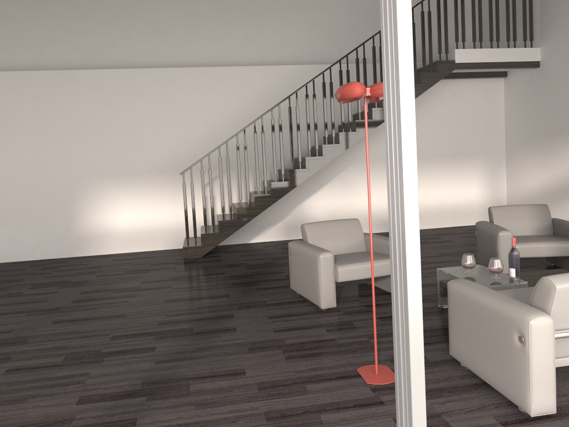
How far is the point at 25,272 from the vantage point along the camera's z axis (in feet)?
22.7

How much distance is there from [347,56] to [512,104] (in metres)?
3.44

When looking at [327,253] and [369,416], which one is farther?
[327,253]

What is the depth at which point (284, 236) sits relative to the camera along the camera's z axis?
337 inches

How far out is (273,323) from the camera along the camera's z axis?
13.6 feet

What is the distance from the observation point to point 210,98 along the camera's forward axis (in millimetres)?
8232

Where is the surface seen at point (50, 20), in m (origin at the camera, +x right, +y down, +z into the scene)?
(-4.12, -3.07, 8.69)

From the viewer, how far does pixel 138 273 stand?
6.45 m

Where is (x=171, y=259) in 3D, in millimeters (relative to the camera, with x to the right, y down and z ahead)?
(-1668, 970, 7300)

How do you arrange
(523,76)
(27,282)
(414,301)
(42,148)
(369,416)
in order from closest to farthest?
1. (414,301)
2. (369,416)
3. (27,282)
4. (42,148)
5. (523,76)

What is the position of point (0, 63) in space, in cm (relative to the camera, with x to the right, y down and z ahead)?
(-496, -229, 859)

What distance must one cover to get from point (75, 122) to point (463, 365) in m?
6.93

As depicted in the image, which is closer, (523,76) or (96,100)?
(96,100)

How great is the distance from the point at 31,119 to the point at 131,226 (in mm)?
2286

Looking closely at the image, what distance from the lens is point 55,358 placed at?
363cm

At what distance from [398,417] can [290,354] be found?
1595 mm

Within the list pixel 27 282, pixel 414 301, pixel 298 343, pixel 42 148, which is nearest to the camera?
pixel 414 301

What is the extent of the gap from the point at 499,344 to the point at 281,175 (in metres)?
5.74

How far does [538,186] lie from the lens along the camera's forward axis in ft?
27.4

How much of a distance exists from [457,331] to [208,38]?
7.55 metres

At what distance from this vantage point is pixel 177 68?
8.12 metres

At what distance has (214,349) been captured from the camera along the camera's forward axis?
3.65 meters
